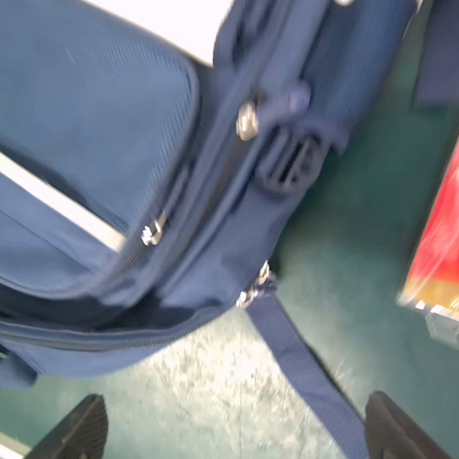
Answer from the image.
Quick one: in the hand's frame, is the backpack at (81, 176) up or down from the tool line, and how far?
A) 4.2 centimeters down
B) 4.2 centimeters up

B

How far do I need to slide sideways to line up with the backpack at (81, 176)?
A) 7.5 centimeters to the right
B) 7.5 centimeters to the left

B

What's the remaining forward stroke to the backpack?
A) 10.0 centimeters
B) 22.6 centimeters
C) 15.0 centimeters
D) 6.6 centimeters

A

